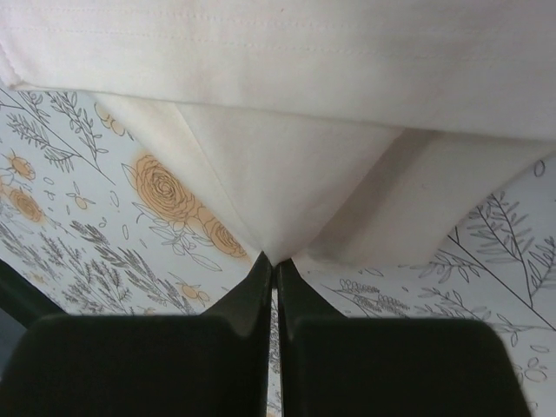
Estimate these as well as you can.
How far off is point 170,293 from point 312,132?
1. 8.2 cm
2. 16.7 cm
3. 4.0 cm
2.
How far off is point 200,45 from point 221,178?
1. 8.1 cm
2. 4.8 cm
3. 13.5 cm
2.
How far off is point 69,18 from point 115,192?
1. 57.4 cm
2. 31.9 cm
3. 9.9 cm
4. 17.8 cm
3.
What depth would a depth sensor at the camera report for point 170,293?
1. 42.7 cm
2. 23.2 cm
2.
